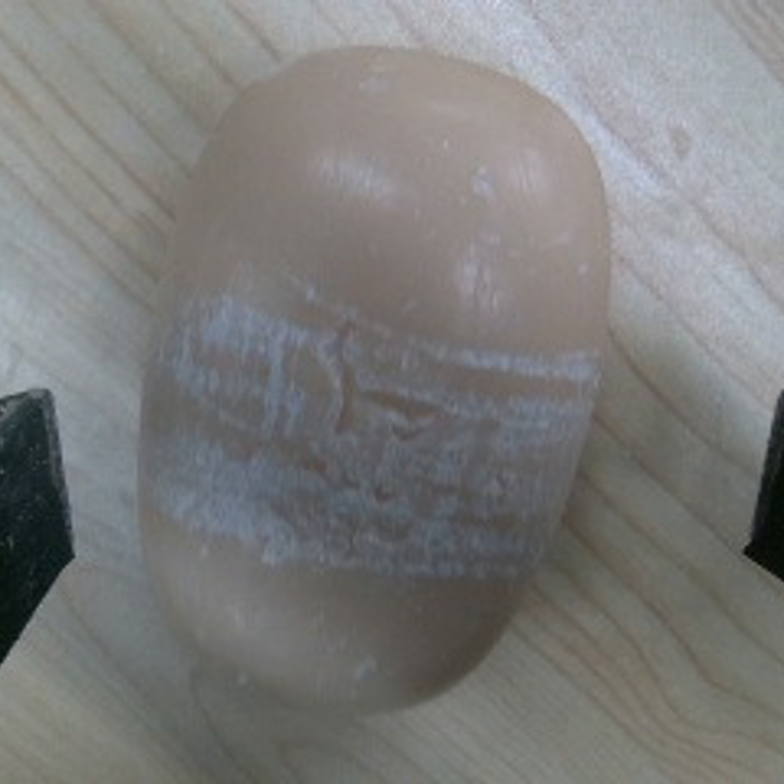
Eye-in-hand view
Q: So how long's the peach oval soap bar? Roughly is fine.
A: 8 centimetres
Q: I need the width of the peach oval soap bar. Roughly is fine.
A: 5 centimetres
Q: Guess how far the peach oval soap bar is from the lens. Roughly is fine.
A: 7 centimetres
